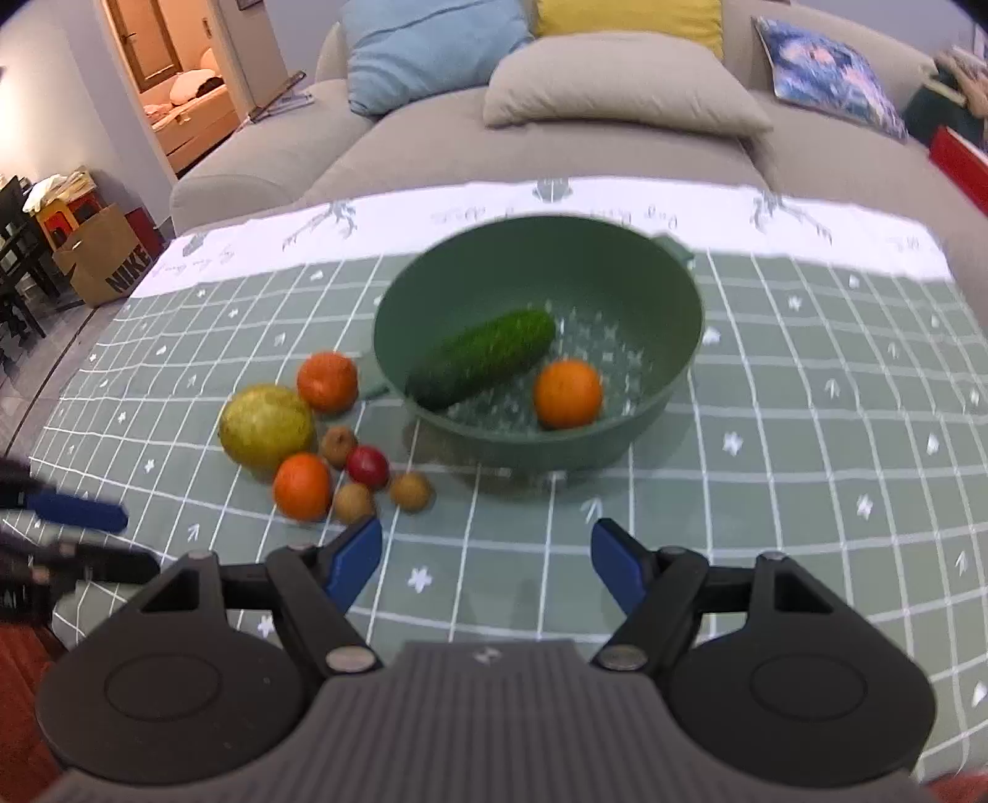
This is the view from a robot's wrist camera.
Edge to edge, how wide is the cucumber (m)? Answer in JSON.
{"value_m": 0.037}
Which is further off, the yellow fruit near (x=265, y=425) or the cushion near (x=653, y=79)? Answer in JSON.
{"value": "cushion"}
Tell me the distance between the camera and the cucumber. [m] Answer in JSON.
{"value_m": 0.267}
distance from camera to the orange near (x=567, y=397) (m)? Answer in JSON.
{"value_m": 0.275}
